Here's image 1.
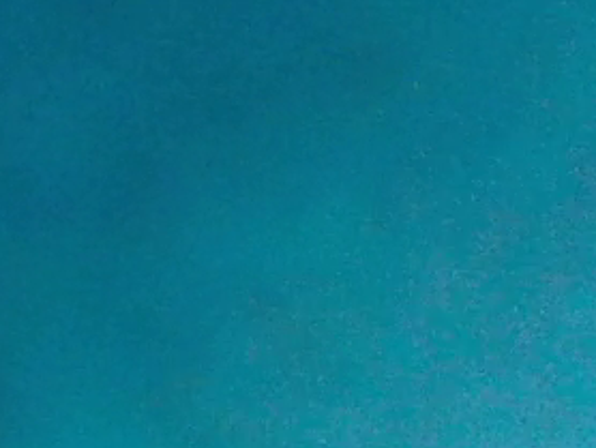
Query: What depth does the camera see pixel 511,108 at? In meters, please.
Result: 0.050 m
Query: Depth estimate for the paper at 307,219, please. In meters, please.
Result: 0.053 m
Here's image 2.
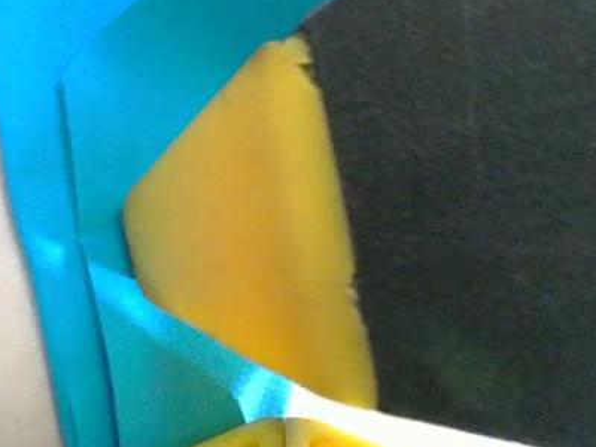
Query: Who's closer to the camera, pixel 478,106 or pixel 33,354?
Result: pixel 478,106
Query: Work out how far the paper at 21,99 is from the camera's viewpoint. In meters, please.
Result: 0.071 m
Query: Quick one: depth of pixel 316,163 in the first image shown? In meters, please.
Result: 0.052 m
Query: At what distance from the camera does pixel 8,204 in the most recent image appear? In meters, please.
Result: 0.071 m
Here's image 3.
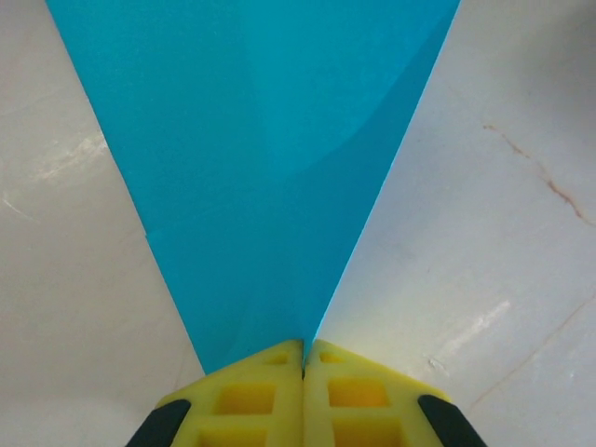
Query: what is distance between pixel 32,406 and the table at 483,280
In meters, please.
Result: 0.124 m
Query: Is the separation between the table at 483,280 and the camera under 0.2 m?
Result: yes
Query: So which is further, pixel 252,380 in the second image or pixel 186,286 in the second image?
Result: pixel 252,380 in the second image
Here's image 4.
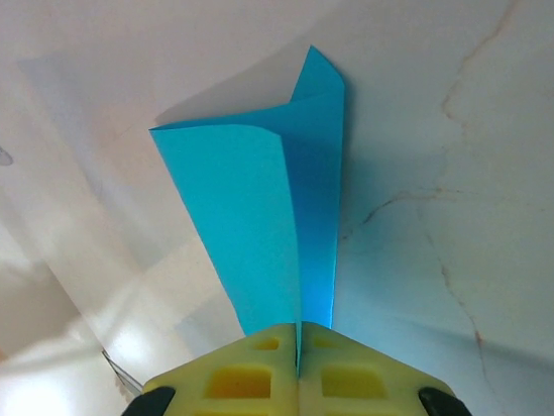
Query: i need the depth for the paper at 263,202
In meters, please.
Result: 0.111 m
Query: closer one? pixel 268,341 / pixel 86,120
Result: pixel 268,341
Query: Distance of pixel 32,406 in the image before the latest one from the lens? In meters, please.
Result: 0.094 m
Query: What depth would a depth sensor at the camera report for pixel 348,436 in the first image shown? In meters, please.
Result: 0.056 m
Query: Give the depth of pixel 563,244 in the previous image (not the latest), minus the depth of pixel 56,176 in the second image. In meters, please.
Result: 0.028 m
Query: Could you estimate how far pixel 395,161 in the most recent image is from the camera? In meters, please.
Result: 0.076 m
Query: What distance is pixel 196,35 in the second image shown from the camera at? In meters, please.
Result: 0.087 m
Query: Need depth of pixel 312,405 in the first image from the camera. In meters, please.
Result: 0.056 m
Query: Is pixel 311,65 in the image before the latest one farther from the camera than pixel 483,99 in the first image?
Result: yes
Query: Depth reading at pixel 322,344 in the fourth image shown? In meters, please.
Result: 0.081 m
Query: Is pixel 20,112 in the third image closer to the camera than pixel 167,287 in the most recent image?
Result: yes
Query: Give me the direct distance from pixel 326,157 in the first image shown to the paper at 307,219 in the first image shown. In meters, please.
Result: 0.004 m
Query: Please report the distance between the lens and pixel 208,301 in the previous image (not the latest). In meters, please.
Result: 0.095 m
